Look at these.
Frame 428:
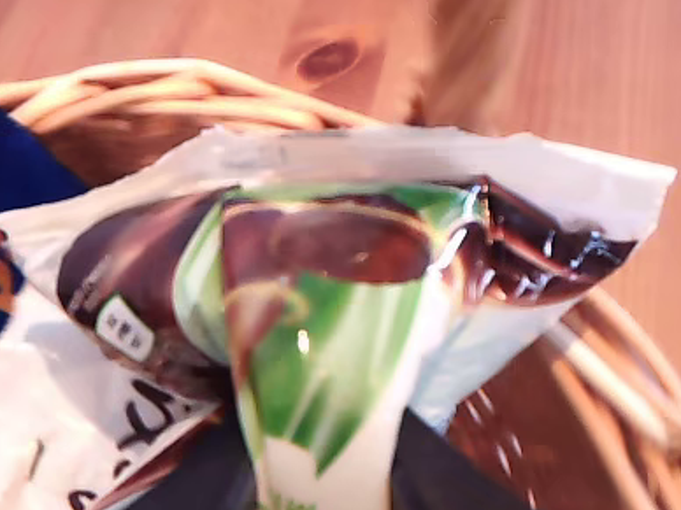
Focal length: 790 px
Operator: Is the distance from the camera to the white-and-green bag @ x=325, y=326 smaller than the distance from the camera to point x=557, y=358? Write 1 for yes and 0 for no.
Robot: 1
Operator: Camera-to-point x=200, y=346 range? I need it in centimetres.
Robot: Roughly 11.7 cm.
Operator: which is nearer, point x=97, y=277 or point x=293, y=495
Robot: Point x=293, y=495 is nearer the lens.
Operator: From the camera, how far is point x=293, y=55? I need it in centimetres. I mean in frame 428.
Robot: Roughly 35.8 cm.
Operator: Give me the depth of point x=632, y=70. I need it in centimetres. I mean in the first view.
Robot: Around 34.3 cm.
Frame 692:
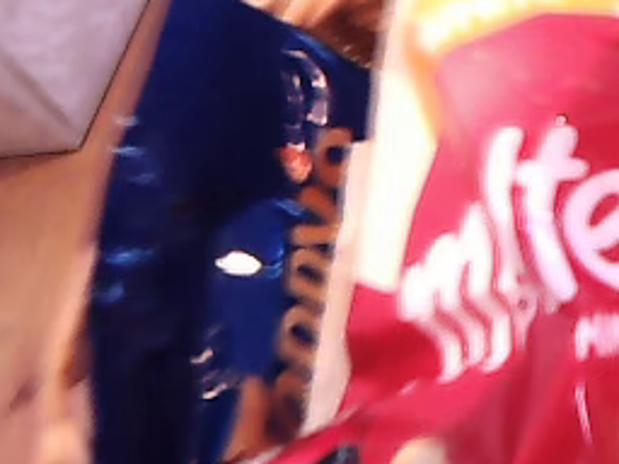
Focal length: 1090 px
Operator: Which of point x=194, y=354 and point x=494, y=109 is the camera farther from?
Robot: Farther: point x=194, y=354
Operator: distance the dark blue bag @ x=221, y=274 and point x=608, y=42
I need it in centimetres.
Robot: I'd say 8.9 cm.
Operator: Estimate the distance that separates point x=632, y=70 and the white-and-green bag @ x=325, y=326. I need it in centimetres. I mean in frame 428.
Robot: Around 28.9 cm, point to point.
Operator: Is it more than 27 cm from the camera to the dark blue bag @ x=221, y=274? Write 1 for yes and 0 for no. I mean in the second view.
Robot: 0
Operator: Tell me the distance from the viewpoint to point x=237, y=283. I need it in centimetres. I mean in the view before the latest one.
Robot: That's 10.3 cm.
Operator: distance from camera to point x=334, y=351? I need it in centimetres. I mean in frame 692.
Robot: About 19.9 cm.
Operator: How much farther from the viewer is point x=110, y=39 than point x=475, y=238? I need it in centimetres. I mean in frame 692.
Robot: The gap is 33.4 cm.
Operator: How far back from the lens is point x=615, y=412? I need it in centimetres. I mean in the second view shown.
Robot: Maybe 14.3 cm.
